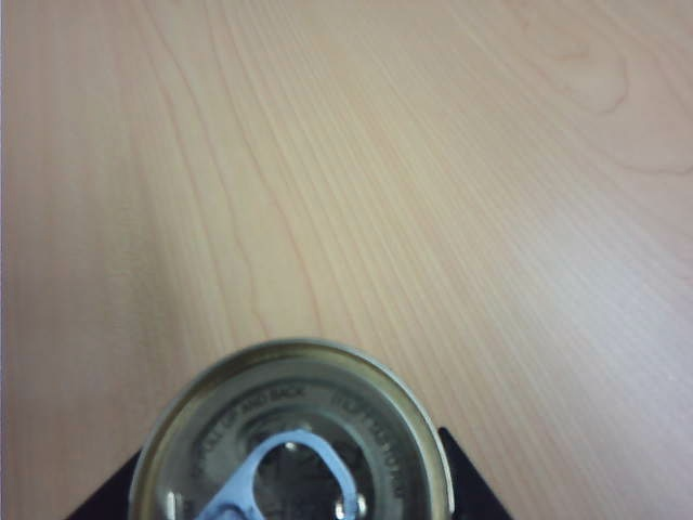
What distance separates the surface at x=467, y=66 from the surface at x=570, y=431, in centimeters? Approximately 20.5 centimeters
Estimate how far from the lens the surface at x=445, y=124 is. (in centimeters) Approximately 26.2 centimeters
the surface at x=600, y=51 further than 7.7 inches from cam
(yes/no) Yes
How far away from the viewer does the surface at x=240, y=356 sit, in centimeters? Approximately 9.6 centimeters
